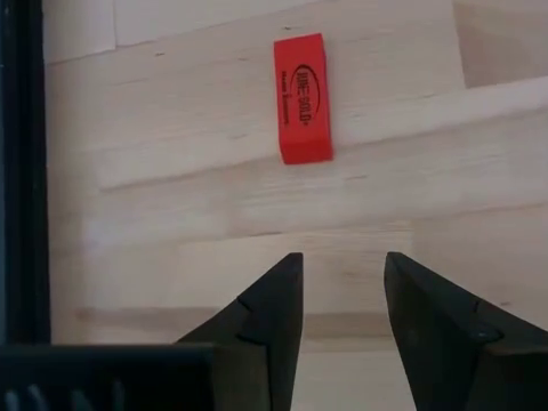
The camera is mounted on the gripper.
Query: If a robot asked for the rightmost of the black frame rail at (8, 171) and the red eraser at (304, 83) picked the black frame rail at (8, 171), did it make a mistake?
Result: yes
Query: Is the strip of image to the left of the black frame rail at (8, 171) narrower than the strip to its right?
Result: yes
